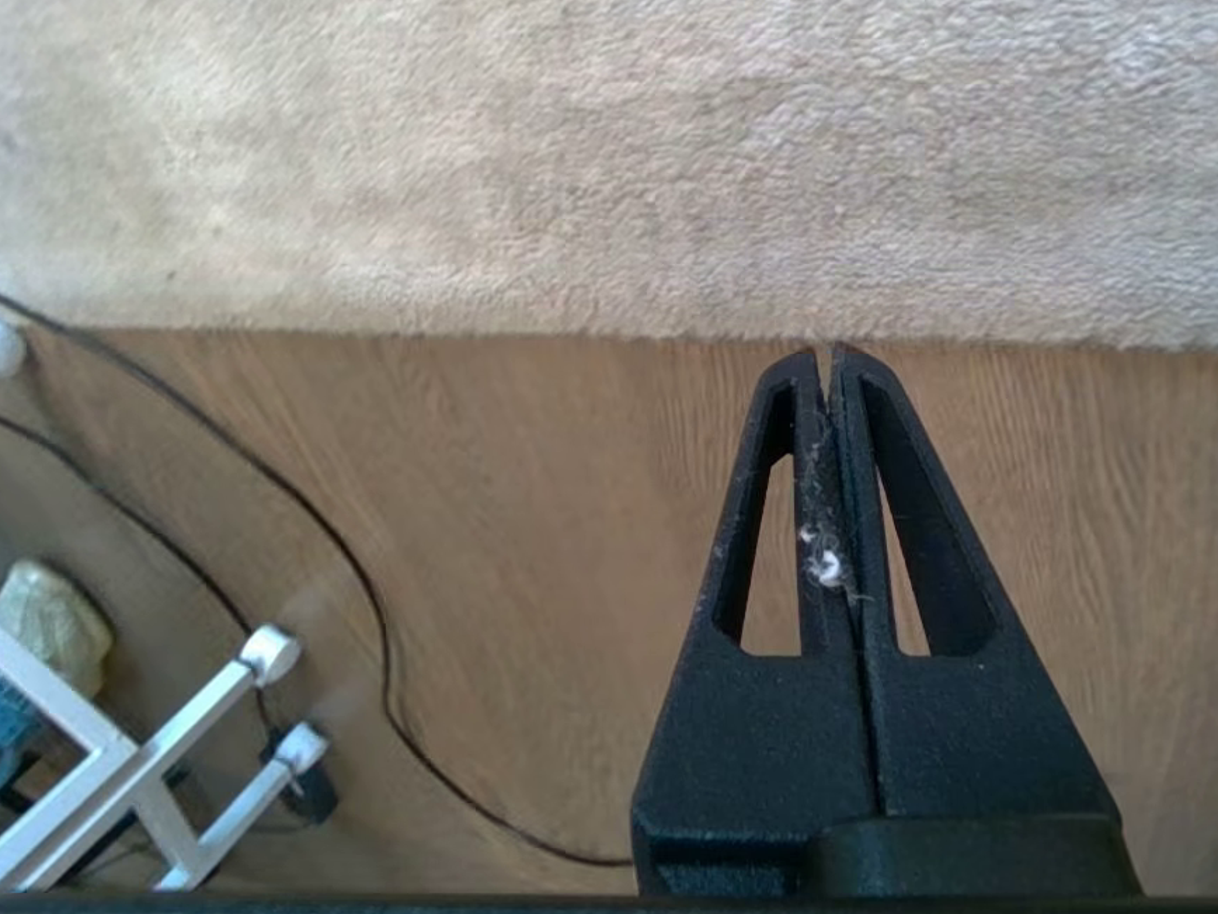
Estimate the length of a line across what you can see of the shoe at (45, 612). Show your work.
Actual size: about 12.5 cm
Edges: (7, 580), (102, 660)
Size in the image = sqrt((102 - 7)^2 + (660 - 580)^2) = 124 px
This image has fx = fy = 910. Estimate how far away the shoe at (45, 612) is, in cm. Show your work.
Depth = focal length * actual size / size in the image = 910 * 12.5 / 124 = 91.7 cm
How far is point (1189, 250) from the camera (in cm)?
32.3
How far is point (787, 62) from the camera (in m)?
0.341
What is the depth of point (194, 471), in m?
0.736
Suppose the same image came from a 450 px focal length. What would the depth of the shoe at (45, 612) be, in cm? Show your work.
Depth = focal length * actual size / size in the image = 450 * 12.5 / 124 = 45.4 cm
